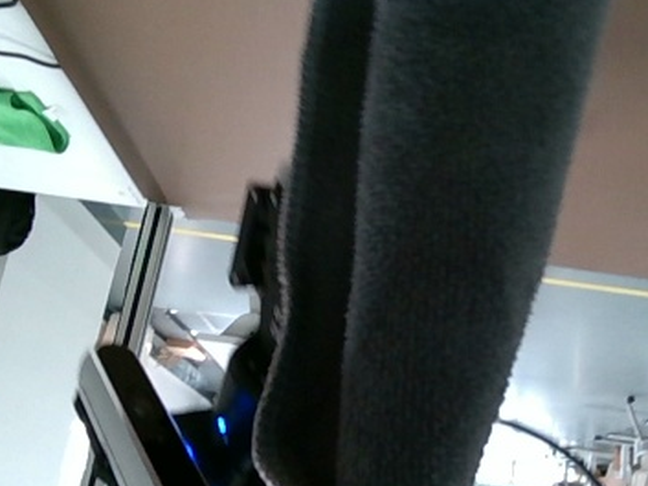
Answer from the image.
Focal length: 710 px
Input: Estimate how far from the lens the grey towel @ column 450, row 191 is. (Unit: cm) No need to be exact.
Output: About 13 centimetres from the camera.
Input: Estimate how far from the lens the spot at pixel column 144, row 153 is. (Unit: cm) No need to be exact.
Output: About 111 centimetres from the camera.
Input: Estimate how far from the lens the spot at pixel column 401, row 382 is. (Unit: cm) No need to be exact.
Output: About 14 centimetres from the camera.
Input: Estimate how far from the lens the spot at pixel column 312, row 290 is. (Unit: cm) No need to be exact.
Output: About 16 centimetres from the camera.
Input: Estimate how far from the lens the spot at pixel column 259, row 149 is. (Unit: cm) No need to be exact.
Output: About 104 centimetres from the camera.
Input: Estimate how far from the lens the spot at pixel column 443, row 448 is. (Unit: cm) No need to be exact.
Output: About 14 centimetres from the camera.
